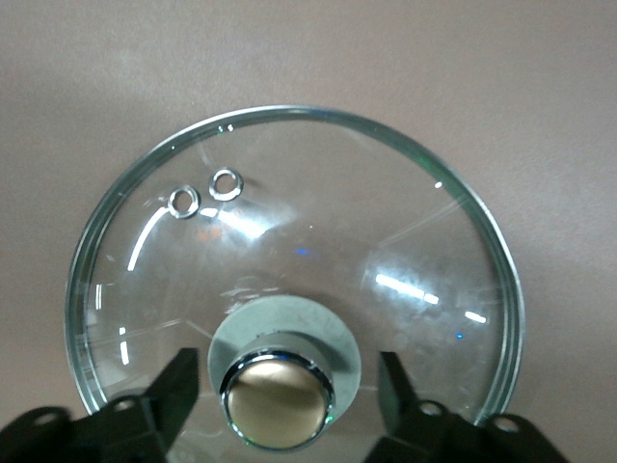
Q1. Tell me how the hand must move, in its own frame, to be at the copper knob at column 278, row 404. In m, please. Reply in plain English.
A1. The move that takes the tool tip to the copper knob at column 278, row 404, in its own frame, is 0.003 meters to the left, 0.002 meters down and 0.019 meters back.

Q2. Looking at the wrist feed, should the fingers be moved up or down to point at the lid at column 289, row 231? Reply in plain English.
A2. In the wrist camera frame, the gripper points at the lid at column 289, row 231 by going up.

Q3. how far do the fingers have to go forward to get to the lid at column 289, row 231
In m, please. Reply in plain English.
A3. The along-axis distance from the fingertips to the lid at column 289, row 231 works out to 0.037 meters.

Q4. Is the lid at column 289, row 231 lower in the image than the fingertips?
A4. No.

